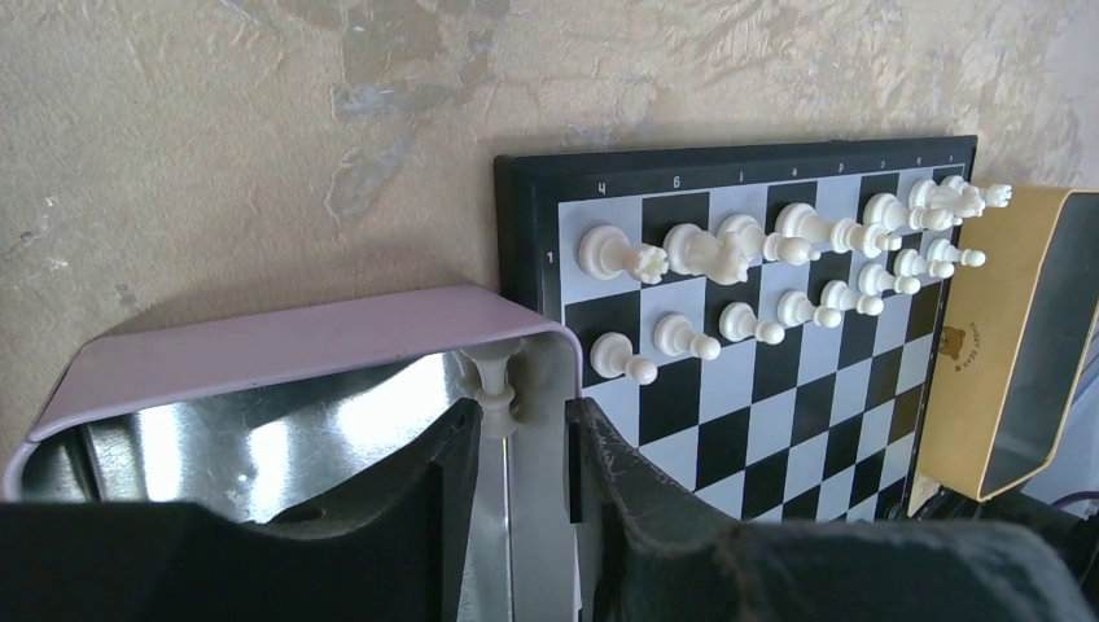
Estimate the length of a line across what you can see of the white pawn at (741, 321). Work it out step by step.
Real size ≈ 2.2 cm
Edges: (719, 320), (779, 325)
Size in the image = sqrt((779 - 719)^2 + (325 - 320)^2) = 60 px
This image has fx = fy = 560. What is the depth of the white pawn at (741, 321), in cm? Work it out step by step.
Distance = focal length * real size / size in the image = 560 * 2.2 / 60 = 20.5 cm
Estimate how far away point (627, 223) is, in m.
0.186
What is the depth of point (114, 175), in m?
0.127
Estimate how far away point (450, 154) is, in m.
0.167
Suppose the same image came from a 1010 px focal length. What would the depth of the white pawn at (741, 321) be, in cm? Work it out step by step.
Distance = focal length * real size / size in the image = 1010 * 2.2 / 60 = 37.0 cm
